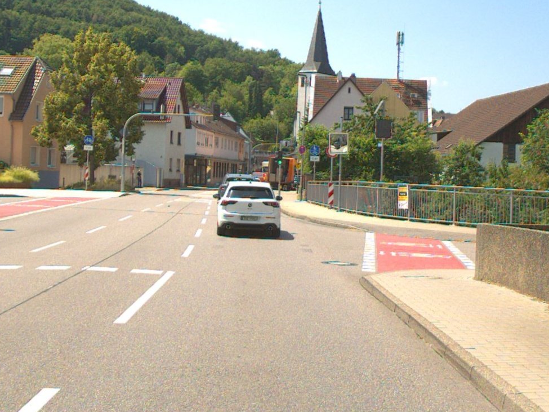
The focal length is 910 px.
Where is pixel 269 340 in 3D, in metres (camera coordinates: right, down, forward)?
(-0.05, 1.26, 9.00)

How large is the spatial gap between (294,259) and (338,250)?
9.82 feet

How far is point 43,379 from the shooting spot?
22.6 ft

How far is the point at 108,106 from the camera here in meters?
63.7

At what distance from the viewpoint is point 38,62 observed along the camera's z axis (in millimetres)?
70785

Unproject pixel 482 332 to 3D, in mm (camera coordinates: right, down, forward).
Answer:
(2019, 1167, 8809)

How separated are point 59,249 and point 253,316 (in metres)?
9.25

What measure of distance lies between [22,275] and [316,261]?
22.6 ft

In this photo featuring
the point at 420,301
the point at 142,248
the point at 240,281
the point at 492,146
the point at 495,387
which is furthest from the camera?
the point at 492,146

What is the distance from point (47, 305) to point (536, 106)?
6474 centimetres

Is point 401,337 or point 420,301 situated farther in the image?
point 420,301

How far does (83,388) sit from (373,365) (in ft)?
8.25

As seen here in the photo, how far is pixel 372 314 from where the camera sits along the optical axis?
10.9 meters

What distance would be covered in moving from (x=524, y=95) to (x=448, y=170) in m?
17.6

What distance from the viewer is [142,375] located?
7.13 metres

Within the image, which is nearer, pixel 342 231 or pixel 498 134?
pixel 342 231

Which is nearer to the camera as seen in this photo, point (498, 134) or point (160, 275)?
point (160, 275)

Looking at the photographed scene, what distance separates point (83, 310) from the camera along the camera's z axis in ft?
33.9

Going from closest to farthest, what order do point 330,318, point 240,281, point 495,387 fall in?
point 495,387 < point 330,318 < point 240,281

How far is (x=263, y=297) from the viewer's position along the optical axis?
12.3 meters

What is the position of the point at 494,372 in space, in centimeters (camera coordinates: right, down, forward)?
(171, 123, 704)

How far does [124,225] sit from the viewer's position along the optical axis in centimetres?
2778

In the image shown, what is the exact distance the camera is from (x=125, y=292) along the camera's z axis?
474 inches
